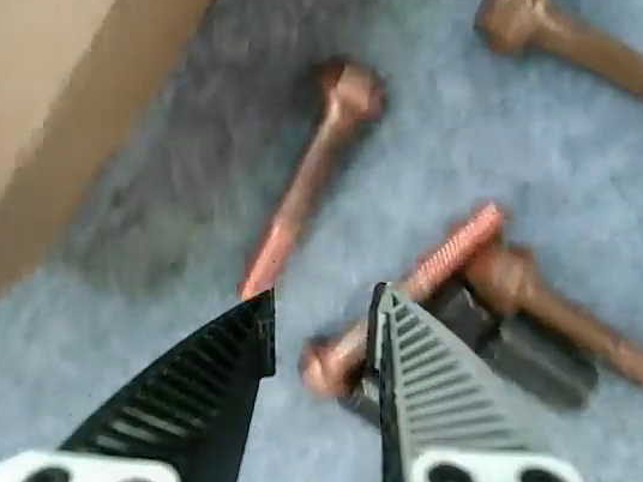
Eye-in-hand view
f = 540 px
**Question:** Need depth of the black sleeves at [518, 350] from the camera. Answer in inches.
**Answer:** 6.1

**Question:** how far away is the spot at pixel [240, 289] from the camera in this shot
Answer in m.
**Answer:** 0.152

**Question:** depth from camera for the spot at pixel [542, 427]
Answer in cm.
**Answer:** 17.8

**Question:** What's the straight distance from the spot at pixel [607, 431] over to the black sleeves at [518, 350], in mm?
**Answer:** 53

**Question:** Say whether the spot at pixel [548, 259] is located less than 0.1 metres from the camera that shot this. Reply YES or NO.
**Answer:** NO

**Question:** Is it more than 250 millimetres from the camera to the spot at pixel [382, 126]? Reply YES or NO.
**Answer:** NO

